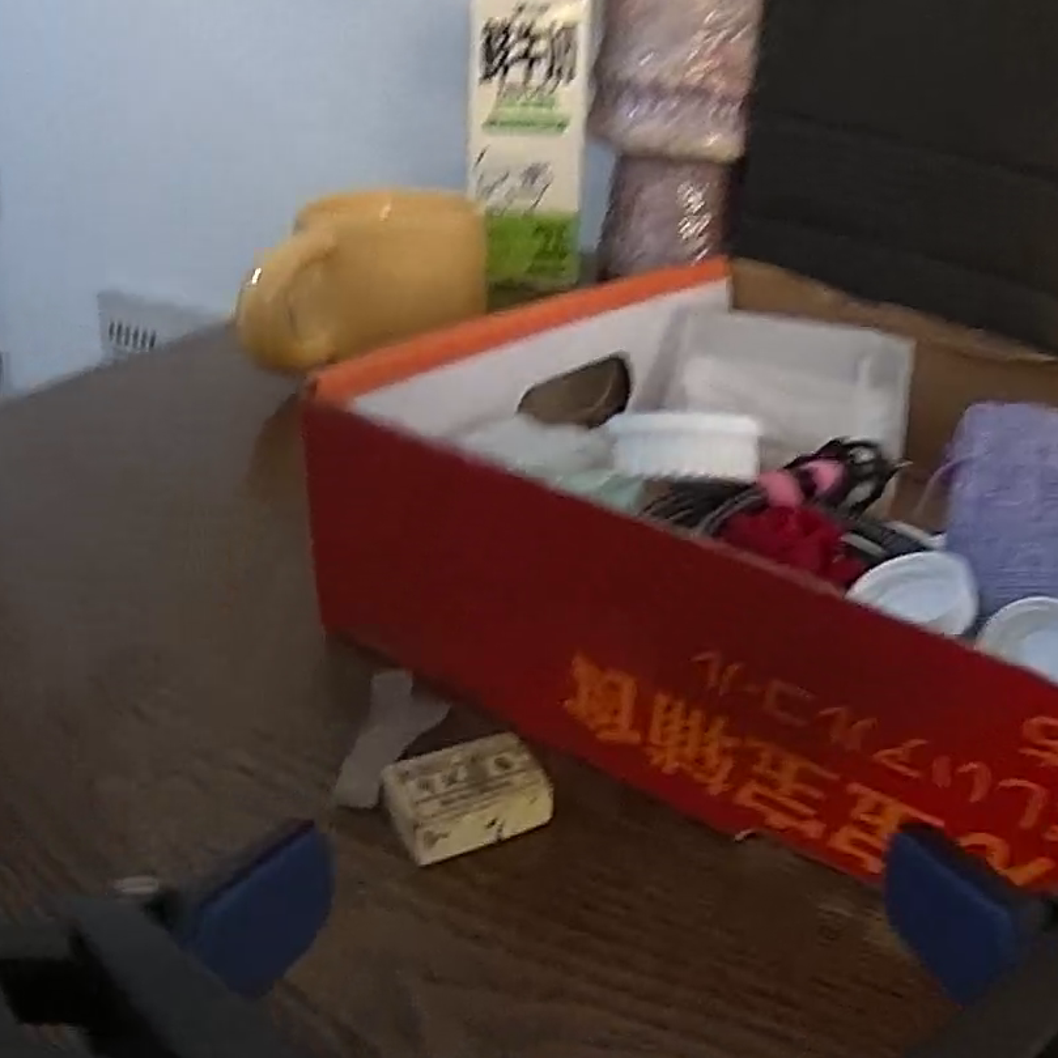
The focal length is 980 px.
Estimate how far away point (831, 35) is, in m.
0.484
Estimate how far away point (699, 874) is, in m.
0.200
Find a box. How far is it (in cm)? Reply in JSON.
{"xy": [714, 679], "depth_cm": 18.7}
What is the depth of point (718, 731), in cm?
19.3
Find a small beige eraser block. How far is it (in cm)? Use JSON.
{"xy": [467, 797], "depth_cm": 20.1}
